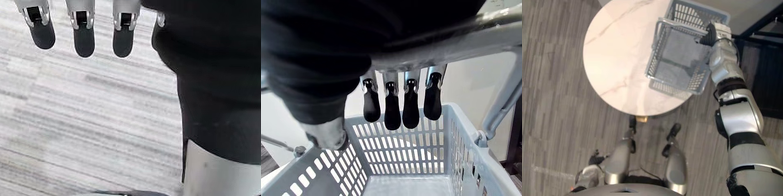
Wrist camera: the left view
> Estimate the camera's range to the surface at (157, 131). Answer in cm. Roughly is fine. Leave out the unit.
58
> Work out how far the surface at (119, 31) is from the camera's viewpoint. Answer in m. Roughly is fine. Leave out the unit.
0.20
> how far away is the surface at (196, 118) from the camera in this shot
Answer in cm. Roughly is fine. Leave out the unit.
7
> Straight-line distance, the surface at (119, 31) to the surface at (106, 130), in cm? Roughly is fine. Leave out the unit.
40
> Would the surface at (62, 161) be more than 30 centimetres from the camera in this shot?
yes
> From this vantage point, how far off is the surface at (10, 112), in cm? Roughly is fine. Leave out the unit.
58
